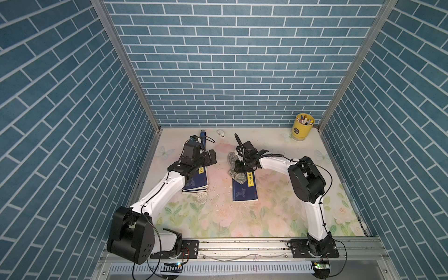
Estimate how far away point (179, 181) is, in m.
0.56
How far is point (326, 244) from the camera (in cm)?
65.7
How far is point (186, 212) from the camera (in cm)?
85.9
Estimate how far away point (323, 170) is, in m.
0.55
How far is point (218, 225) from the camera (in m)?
0.82
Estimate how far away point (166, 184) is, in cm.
52.8
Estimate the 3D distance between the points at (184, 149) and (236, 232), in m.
0.47
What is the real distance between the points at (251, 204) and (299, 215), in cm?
23.9
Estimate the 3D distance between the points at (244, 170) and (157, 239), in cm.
49.8
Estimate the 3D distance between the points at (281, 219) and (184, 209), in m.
0.49
